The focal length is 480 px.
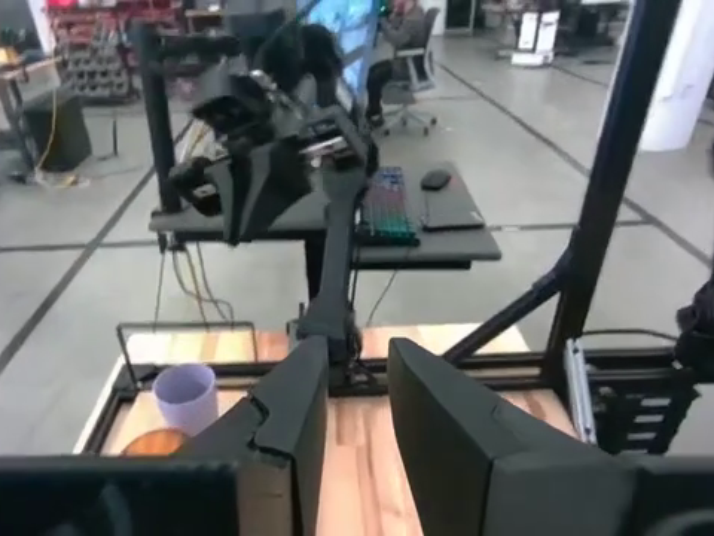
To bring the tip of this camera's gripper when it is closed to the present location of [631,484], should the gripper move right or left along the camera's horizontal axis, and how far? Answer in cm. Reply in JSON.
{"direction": "right", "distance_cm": 2.0}

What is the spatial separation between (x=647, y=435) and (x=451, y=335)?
0.389 metres

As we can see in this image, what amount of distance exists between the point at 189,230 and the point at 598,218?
2.799 feet

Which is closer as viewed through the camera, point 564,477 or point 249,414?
point 564,477

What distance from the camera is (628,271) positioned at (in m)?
2.871

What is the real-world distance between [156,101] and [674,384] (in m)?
1.082

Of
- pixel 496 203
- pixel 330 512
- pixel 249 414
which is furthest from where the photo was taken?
pixel 496 203

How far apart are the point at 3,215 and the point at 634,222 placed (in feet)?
15.175

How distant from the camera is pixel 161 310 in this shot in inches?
97.08

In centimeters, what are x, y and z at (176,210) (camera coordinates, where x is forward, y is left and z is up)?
(115.8, 44.8, 14.1)

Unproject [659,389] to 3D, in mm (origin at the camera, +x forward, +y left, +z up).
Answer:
(876, -523, -211)

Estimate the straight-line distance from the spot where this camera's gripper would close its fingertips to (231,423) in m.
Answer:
0.049

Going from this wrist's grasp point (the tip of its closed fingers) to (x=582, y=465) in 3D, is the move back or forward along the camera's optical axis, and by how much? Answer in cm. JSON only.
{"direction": "back", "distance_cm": 6.7}

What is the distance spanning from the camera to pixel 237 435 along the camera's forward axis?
62mm

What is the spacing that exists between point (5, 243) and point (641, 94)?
12.153 ft

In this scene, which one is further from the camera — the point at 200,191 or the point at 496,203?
the point at 496,203

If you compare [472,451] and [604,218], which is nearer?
[472,451]

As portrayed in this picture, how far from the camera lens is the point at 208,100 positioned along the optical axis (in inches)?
15.36

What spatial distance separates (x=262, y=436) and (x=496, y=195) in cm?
363.9

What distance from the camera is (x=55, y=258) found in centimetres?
293.9

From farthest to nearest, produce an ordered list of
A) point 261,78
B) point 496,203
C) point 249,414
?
point 496,203, point 261,78, point 249,414

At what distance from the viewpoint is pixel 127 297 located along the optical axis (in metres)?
2.562

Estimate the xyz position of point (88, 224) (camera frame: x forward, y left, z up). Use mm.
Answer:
(3362, 1969, 322)

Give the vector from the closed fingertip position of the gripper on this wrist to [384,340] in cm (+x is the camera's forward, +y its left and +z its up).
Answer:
(88.5, -5.3, -12.8)

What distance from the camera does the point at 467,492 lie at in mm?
64

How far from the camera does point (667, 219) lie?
11.214 feet

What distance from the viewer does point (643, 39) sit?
56.1cm
